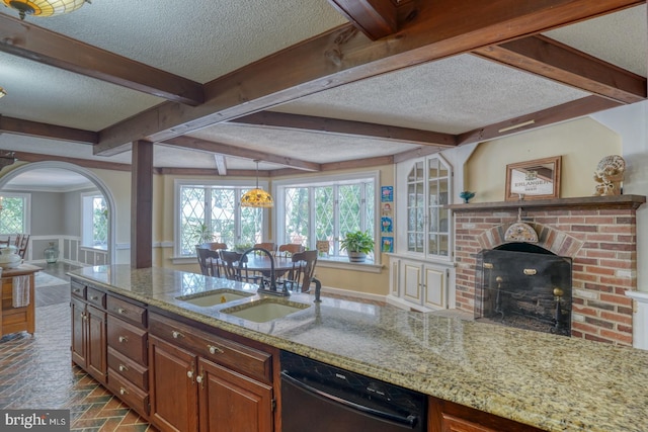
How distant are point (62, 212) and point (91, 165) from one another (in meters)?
6.10

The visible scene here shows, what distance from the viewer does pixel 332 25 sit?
1.73m

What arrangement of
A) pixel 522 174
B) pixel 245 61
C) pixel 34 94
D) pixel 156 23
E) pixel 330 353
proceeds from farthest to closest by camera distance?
pixel 522 174 → pixel 34 94 → pixel 245 61 → pixel 156 23 → pixel 330 353

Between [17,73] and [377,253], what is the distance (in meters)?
4.50

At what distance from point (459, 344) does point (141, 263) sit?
3.10 meters

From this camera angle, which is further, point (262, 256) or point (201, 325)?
point (262, 256)

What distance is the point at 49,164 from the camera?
4957 mm

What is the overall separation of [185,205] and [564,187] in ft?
19.0

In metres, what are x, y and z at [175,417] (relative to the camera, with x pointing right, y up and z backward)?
(-0.84, -1.14, -1.92)

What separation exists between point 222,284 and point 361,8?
1.98 meters

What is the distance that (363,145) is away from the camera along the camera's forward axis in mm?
4520

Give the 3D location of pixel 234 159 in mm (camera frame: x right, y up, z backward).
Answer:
(-1426, 902, -5414)

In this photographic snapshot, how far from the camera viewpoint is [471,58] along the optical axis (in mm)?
2041

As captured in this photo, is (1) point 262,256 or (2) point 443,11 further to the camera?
(1) point 262,256

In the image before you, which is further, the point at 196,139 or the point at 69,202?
the point at 69,202

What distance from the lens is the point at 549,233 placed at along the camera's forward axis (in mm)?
3002

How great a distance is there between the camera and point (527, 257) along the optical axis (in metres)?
3.13

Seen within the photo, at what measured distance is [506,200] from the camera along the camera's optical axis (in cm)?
343

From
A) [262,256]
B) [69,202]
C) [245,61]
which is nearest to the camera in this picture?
[245,61]

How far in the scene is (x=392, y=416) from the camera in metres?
1.08

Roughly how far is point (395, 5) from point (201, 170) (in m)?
5.39

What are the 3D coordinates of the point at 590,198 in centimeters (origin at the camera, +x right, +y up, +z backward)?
(205, 13, -262)

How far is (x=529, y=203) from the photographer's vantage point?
3.05m
